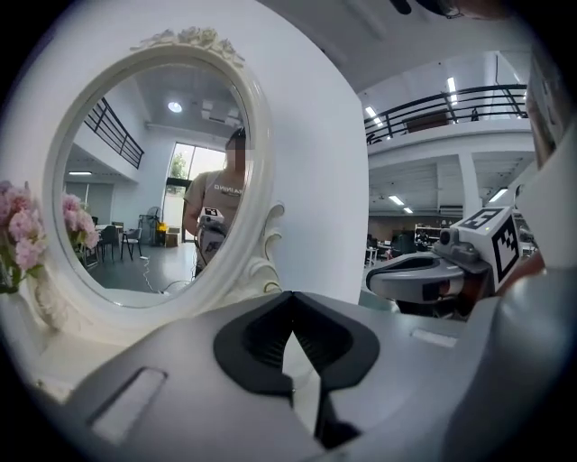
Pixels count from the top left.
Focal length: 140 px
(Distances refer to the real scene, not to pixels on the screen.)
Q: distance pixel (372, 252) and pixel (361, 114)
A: My estimate is 182.1 in.
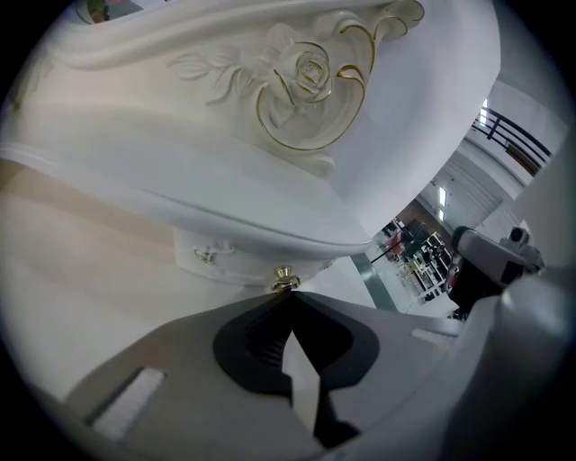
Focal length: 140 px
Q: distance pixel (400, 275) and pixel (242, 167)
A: My estimate is 173.3 in.
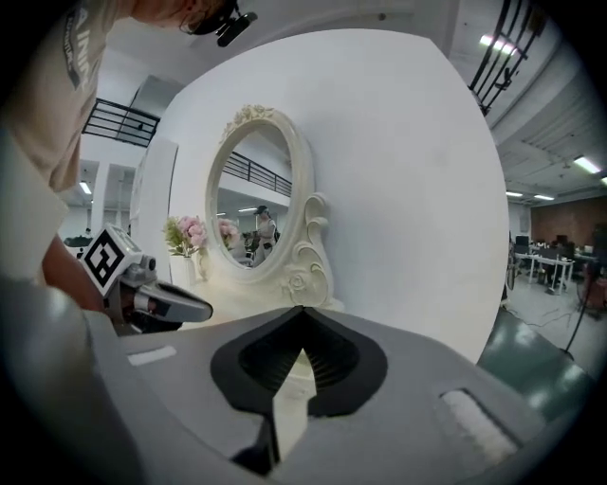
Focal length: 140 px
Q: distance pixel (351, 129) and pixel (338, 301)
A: My estimate is 19.3 in.
